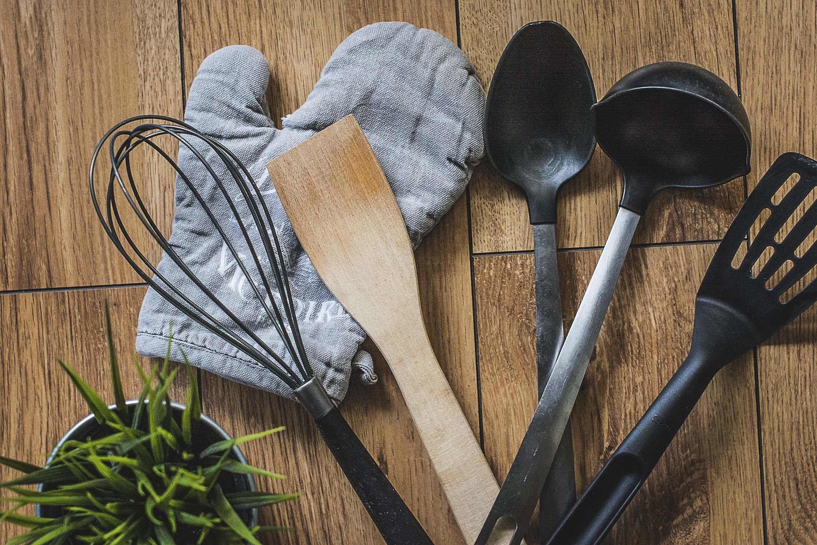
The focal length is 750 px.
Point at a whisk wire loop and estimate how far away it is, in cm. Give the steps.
Position in the image: (155, 233)
Edges: (116, 125), (309, 377)
Apparent size = sqrt((309 - 116)^2 + (377 - 125)^2) = 317 px
Physical size ≈ 19.0 cm
Distance from the camera = focal length * physical size / apparent size = 750 * 19.0 / 317 = 45.0 cm
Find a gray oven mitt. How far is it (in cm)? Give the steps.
Position in the image: (404, 141)
Edges: (179, 359), (434, 32)
Apparent size = sqrt((434 - 179)^2 + (359 - 32)^2) = 415 px
Physical size ≈ 26.1 cm
Distance from the camera = focal length * physical size / apparent size = 750 * 26.1 / 415 = 47.2 cm
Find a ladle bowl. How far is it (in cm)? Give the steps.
Position in the image: (672, 131)
Edges: (595, 129), (749, 132)
Apparent size = sqrt((749 - 595)^2 + (132 - 129)^2) = 154 px
Physical size ≈ 9.5 cm
Distance from the camera = focal length * physical size / apparent size = 750 * 9.5 / 154 = 46.3 cm
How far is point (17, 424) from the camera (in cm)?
47.9
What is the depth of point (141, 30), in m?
0.49
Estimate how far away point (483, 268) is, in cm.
48.4
